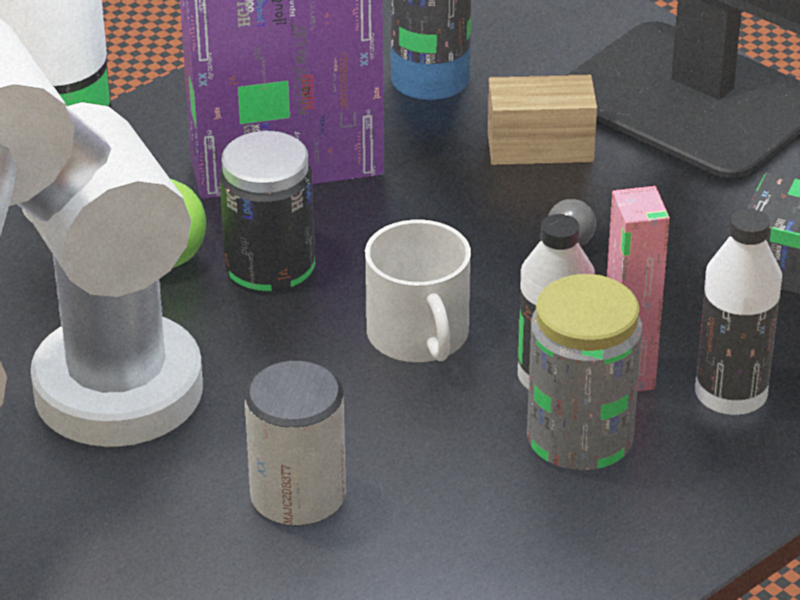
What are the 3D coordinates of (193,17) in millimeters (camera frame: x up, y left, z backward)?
(240, 175, -2072)

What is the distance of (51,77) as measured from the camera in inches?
80.88

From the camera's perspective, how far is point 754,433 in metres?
1.949

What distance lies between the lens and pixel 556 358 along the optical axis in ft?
6.057

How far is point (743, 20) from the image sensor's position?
402.3 centimetres

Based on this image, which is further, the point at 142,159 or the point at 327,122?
the point at 327,122

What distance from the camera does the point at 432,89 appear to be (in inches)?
90.84

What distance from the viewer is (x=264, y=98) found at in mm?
2140

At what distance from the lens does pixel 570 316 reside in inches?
72.69

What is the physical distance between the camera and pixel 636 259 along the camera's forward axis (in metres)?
1.900

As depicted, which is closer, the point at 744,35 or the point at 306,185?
the point at 306,185

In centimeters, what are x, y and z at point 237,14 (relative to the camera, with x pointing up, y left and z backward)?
(24.3, 13.9, -208.0)

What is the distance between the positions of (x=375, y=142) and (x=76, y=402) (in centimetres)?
41.9

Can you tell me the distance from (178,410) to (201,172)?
306 mm

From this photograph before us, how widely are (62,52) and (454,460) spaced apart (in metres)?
0.480

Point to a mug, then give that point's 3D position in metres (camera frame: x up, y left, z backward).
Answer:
(417, 307), at (-0.006, -0.014, -1.982)

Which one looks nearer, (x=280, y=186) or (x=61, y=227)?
(x=61, y=227)

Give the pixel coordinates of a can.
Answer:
(296,442)

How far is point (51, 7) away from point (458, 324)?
16.75 inches
